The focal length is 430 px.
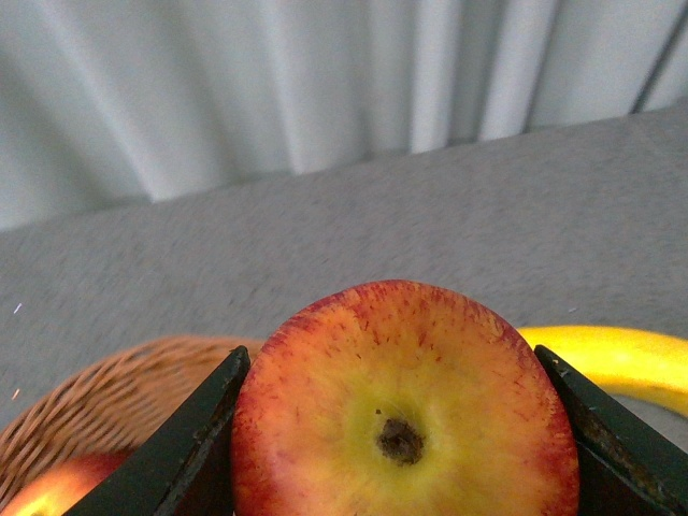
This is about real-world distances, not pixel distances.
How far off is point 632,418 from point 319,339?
0.183ft

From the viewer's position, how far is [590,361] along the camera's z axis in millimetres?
250

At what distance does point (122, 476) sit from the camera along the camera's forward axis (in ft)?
0.20

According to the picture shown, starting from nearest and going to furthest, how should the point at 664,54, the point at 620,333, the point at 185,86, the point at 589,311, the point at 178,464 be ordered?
the point at 178,464 < the point at 620,333 < the point at 589,311 < the point at 185,86 < the point at 664,54

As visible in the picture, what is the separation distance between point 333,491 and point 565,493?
3.8 centimetres

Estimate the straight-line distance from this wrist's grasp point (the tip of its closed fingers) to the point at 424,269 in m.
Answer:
0.25

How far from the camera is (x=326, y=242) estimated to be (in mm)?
364

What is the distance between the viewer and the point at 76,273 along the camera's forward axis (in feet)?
1.20

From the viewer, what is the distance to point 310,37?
0.33m

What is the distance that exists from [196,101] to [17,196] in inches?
7.61

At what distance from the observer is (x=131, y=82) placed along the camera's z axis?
327 millimetres

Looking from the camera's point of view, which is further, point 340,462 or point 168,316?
point 168,316

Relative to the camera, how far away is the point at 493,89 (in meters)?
0.41

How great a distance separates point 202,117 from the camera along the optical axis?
14.85 inches

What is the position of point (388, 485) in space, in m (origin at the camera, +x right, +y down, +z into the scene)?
(0.007, 0.035, 0.068)

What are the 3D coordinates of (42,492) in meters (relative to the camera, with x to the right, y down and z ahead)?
(-0.133, 0.101, 0.188)

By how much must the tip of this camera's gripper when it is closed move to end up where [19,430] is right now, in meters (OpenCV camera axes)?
(-0.174, 0.063, 0.115)

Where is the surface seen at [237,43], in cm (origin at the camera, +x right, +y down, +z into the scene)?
(-8.3, -17.2, 33.1)

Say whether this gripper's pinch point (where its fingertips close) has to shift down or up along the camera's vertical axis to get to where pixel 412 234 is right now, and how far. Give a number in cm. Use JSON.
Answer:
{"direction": "up", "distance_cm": 4.6}

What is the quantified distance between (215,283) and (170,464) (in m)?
0.29

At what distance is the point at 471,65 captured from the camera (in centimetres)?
39.3

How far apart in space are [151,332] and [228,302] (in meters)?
0.06

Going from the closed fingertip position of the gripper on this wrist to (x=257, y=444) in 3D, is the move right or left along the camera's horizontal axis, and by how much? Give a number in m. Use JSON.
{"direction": "left", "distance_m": 0.023}

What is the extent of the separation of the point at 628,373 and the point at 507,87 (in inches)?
10.83

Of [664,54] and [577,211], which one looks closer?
[577,211]

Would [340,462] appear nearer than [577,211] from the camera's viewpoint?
Yes

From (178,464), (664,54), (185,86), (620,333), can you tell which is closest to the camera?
(178,464)
